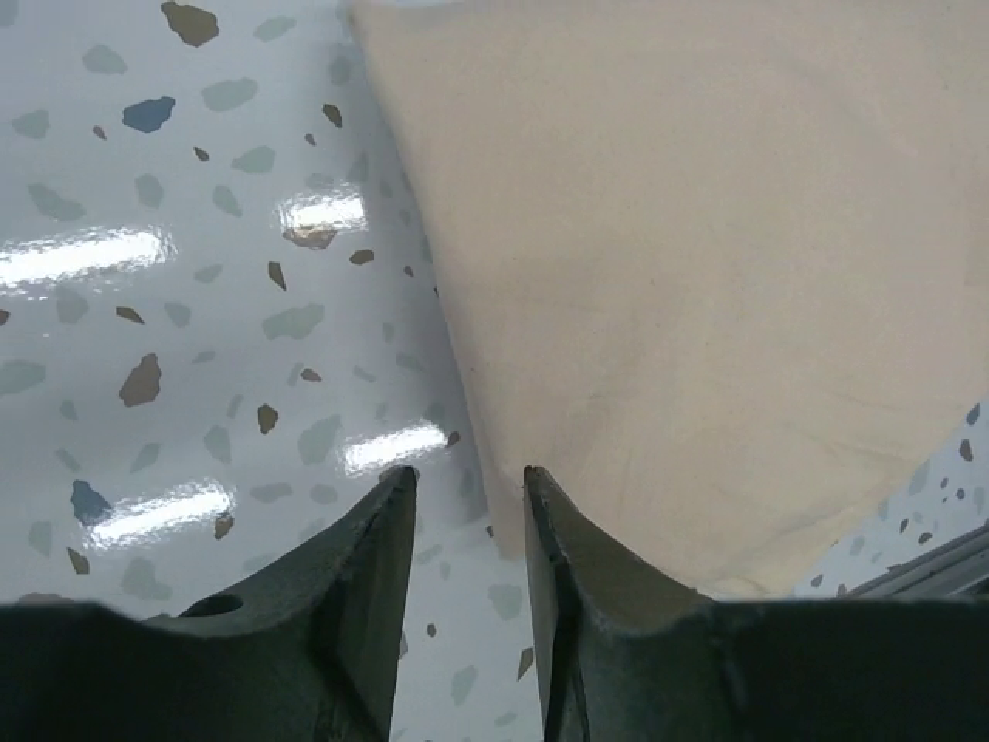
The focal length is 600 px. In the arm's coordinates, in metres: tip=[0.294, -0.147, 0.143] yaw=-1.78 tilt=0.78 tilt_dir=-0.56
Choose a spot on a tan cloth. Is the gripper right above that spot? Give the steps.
Tan cloth: at (705, 212)
Going straight down, the gripper lands at: (388, 398)
Gap right in the image ≈ 0.115 m
Gap up in the image ≈ 0.079 m
Image right, in the arm's axes = (cos(yaw), sin(yaw)) = (cos(-1.78), sin(-1.78)) = (-0.208, -0.978)
Image up, in the arm's axes = (-sin(yaw), cos(yaw)) = (0.978, -0.208)
Move = gap right × image right + gap up × image up = 0.115 × (-0.208, -0.978) + 0.079 × (0.978, -0.208) = (0.053, -0.129) m
Goal = tip + move = (0.294, -0.147) + (0.053, -0.129) = (0.347, -0.276) m
Distance to move = √(0.053² + (-0.129)²) = 0.139 m
Lined up (within 0.02 m)? 0.139 ≥ 0.02, so no
